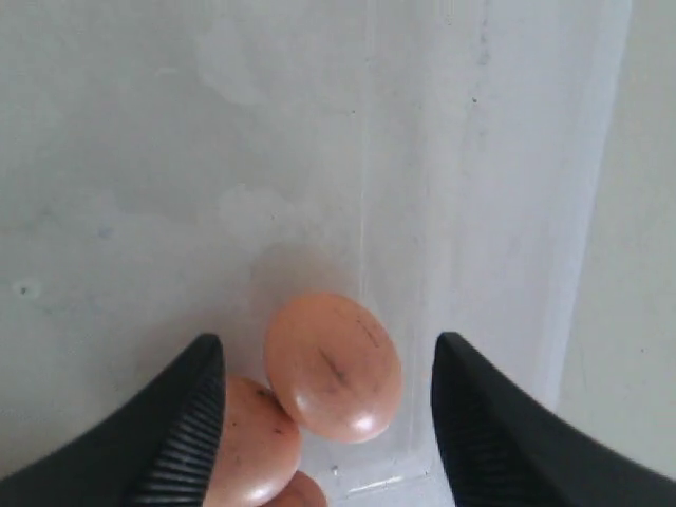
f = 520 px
**Question:** What's the depth of the matte brown egg located at (333,367) in this frame, in centimetres?
**Answer:** 16.4 cm

**Question:** From the spot at pixel (466,242), how far is the matte brown egg located at (333,367), in centimetres?
**Answer:** 8.4 cm

**Question:** Between the spot at pixel (205,411) and the spot at pixel (16,276), what's closest to the camera?
**Answer:** the spot at pixel (205,411)

**Question:** How far does the spot at pixel (39,404) lie from the point of view of this shot, in centimetres?
**Answer:** 18.5 cm

**Question:** How far does the spot at pixel (429,113) lie from the point of view of this shot, in centimetres?
**Answer:** 19.3 cm

